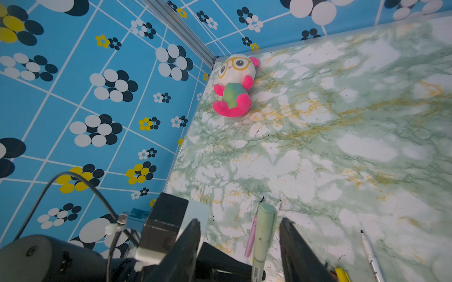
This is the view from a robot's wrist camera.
[request] In this wrist-camera shot, is the pink pen at [248, 243] to the right or the left of the white pen at [371, 256]?
[reply] left
[request] Would a 100 millimetres forward shift leave the gripper's fingertips short of the white pen at [371, 256]? Write 1 for yes and 0 for no.
[reply] 0
[request] Is the gripper's fingertip position past the pink pen at [248, 243] after moving 300 millimetres forward? Write 1 for yes and 0 for no.
[reply] 1
